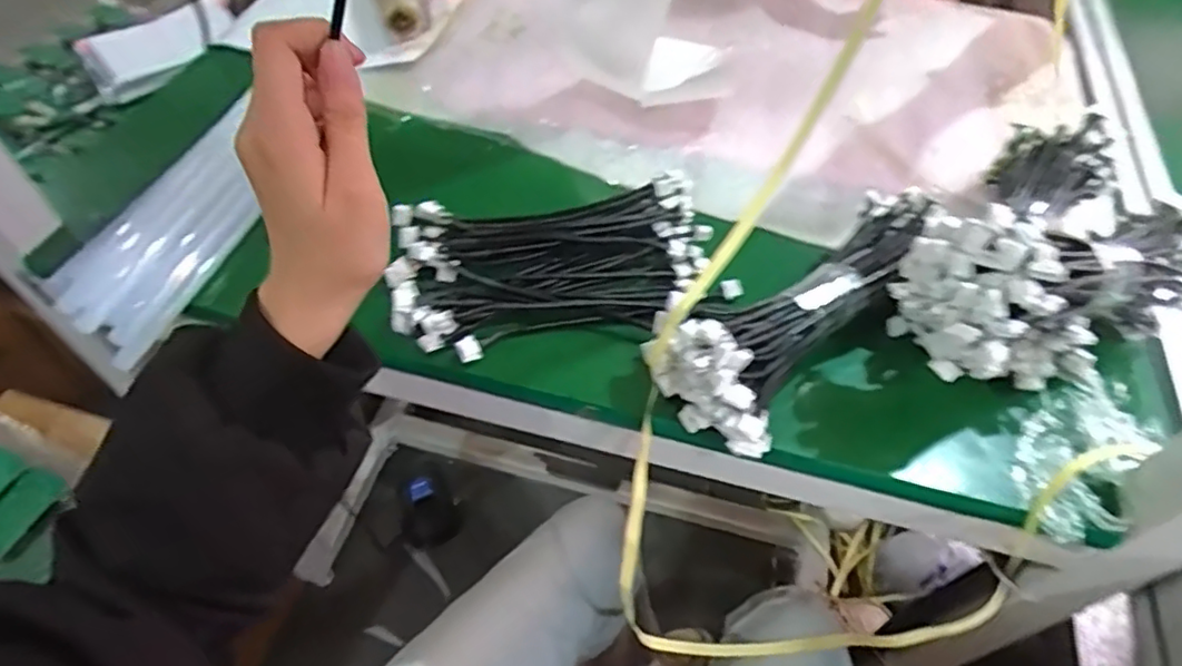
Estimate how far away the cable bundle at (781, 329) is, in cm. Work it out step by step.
Edges: (917, 188), (729, 451)
Physical span ~ 20.4 cm
Apparent span = sqrt((917 - 729)**2 + (451 - 188)**2) = 323 px
Focal length ~ 680 px
Depth = focal length * physical span / apparent span = 680 * 20.4 / 323 = 42.9 cm
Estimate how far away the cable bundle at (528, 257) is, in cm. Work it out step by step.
Edges: (384, 272), (711, 234)
Physical span ~ 23.0 cm
Apparent span = sqrt((711 - 384)**2 + (272 - 234)**2) = 329 px
Depth = focal length * physical span / apparent span = 680 * 23.0 / 329 = 47.5 cm
